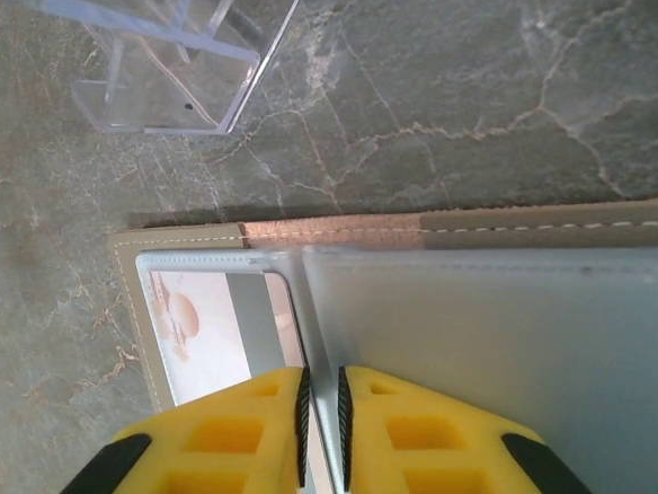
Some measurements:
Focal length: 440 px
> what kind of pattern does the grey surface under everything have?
It has a marble-like pattern with pale, crack-like veins.
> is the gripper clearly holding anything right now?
No, there's a narrow gap between the fingertips and nothing is clearly gripped, though they're over the clear sleeves.
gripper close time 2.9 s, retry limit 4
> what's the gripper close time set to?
2.9 s
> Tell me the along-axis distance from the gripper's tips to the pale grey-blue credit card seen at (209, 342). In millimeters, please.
About 19mm.
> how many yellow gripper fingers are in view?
There are two yellow fingers in view.
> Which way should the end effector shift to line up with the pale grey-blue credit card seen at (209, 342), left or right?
Looks like left.
